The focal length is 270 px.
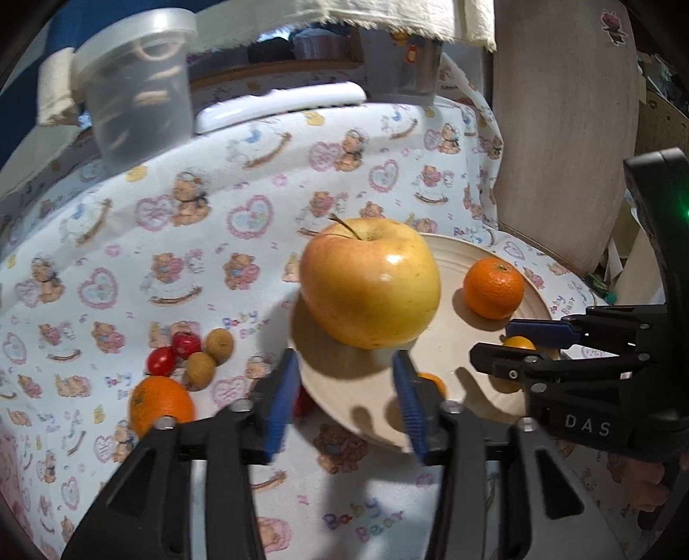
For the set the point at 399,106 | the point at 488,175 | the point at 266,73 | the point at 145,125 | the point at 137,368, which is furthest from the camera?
the point at 488,175

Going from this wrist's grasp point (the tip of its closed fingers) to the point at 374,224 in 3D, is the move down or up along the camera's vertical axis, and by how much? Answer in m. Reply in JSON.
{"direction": "up", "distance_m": 0.075}

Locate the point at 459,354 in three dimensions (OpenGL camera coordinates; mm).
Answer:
(81, -46, -167)

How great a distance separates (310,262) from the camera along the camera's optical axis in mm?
146

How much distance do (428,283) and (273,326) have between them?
0.126 metres

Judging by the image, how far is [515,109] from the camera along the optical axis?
8.75 inches

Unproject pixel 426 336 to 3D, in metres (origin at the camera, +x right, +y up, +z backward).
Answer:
(0.060, -0.035, -0.181)

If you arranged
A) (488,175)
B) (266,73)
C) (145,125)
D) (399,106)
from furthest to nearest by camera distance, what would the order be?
1. (488,175)
2. (266,73)
3. (399,106)
4. (145,125)

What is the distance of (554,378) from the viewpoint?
8.1cm

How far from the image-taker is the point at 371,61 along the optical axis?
200mm

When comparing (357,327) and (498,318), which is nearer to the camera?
(357,327)

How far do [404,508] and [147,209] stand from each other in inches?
9.20

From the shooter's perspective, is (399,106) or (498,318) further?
(399,106)

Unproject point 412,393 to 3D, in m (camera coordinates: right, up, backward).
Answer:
(0.024, -0.037, -0.086)

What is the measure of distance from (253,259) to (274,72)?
0.256 metres

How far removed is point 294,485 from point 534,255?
342 millimetres

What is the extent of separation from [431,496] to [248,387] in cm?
13.6

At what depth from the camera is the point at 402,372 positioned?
0.101 m

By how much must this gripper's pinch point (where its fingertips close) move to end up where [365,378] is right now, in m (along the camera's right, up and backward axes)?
(0.015, -0.024, -0.031)

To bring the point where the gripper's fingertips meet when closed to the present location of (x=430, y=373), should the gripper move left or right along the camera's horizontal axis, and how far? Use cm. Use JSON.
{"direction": "right", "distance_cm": 5.7}

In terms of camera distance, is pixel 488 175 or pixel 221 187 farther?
pixel 488 175

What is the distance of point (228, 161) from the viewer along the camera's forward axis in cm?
15.1

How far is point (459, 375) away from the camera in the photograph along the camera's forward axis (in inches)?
6.13

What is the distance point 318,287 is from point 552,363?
0.125m

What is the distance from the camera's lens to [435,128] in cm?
23.1

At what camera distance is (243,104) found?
0.498 ft

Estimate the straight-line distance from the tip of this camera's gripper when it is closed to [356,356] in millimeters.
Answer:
45
